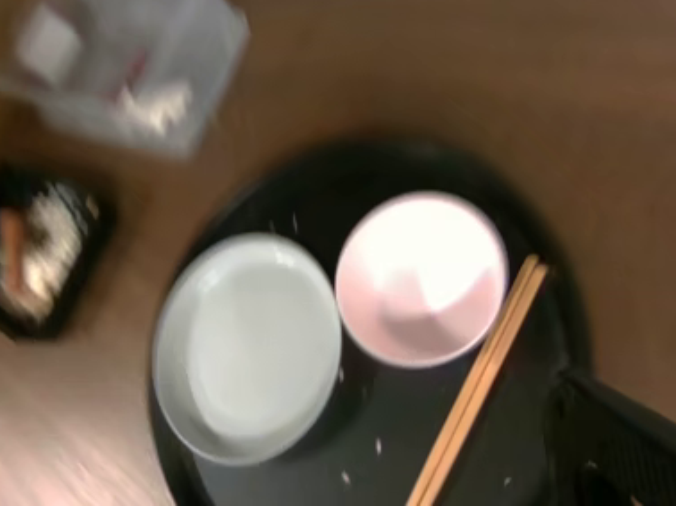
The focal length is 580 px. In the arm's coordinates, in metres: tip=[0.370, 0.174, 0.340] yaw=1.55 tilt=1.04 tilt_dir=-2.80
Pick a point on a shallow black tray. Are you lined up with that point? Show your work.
Shallow black tray: pixel (385, 415)
Going straight down, the gripper lands at: (551, 479)
Offset right in the image ≈ -0.102 m
Offset up in the image ≈ 0.043 m
Image right, in the arm's axes = (cos(yaw), sin(yaw)) = (cos(1.55), sin(1.55)) = (0.021, 1.000)
Image up, in the arm's axes = (-sin(yaw), cos(yaw)) = (-1.000, 0.021)
Move = offset right × image right + offset up × image up = -0.102 × (0.021, 1.000) + 0.043 × (-1.000, 0.021) = (-0.045, -0.101) m
Goal = tip + move = (0.370, 0.174) + (-0.045, -0.101) = (0.325, 0.073) m
Distance to move = √((-0.045)² + (-0.101)²) = 0.111 m
Lined up (within 0.02 m)? 0.111 ≥ 0.02, so no
